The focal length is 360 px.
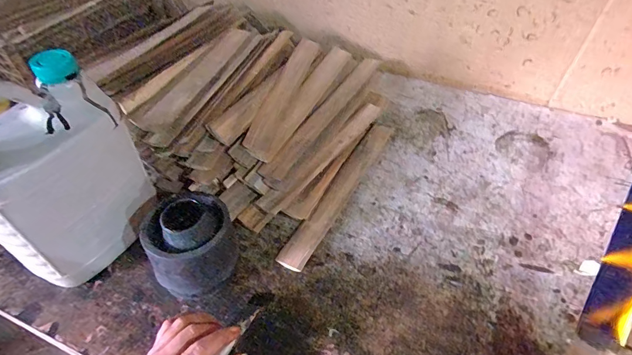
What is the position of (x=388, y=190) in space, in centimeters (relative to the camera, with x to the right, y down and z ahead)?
(12.3, 2.1, 61.6)

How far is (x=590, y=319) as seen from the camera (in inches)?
15.39

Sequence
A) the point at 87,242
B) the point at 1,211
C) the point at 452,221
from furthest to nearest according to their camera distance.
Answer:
the point at 452,221 → the point at 87,242 → the point at 1,211

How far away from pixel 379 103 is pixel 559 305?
43.9 centimetres

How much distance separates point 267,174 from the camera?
56.8 cm

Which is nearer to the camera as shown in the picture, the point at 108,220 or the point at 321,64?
the point at 108,220

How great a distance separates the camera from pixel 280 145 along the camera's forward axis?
592mm

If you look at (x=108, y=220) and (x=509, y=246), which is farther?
(x=509, y=246)

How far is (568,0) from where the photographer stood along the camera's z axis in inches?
24.72

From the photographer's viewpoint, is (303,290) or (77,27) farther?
(77,27)

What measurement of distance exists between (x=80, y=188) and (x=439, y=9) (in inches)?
27.19

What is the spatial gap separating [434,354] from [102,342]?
1.317 ft

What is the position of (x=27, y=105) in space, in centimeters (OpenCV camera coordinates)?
(-31.9, -7.9, 39.9)

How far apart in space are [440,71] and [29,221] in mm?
753

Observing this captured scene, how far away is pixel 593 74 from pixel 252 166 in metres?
0.66

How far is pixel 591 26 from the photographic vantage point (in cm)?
63.4

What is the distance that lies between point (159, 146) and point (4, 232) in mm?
207

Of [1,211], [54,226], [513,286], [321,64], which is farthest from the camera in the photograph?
[321,64]

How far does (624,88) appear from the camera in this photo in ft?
2.22

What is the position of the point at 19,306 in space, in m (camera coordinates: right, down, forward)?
(-0.381, 0.166, 0.464)

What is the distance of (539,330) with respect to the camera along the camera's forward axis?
46.1 centimetres

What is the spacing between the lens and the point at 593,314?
0.39m

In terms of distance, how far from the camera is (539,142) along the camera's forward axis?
0.68 meters
